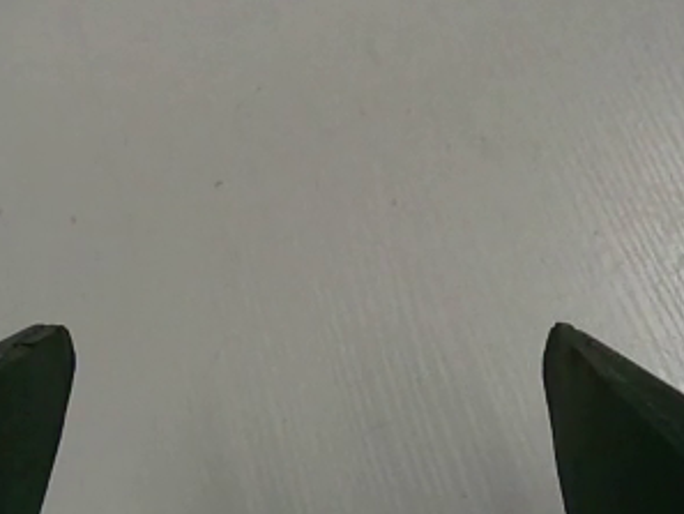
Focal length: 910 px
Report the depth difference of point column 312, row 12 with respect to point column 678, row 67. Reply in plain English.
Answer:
Taking point column 678, row 67 as the reference, point column 312, row 12 is farther away by 51 millimetres.
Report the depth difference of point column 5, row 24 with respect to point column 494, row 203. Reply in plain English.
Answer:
Taking point column 494, row 203 as the reference, point column 5, row 24 is farther away by 93 millimetres.
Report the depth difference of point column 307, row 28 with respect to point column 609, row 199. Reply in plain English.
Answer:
Taking point column 609, row 199 as the reference, point column 307, row 28 is farther away by 53 millimetres.
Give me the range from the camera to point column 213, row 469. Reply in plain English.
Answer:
In this image, the depth of point column 213, row 469 is roughly 324 millimetres.
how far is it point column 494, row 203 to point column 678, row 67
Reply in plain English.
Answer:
The Euclidean distance from point column 494, row 203 to point column 678, row 67 measures 78 millimetres.
